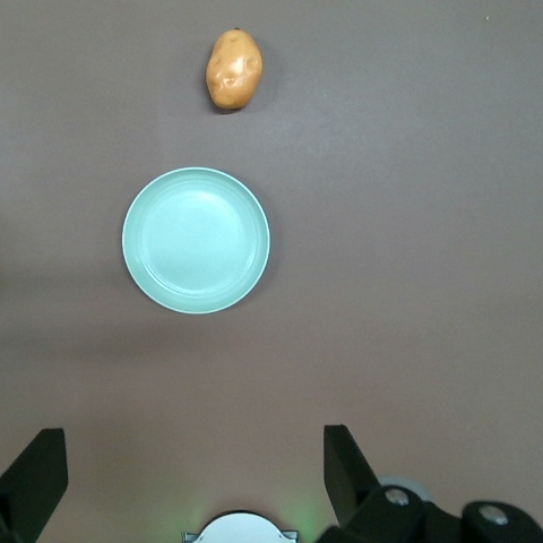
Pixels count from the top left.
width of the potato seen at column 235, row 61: 0.064 metres
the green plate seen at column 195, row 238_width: 0.197 metres
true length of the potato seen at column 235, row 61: 0.092 metres
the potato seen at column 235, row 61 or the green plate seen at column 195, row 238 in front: the potato
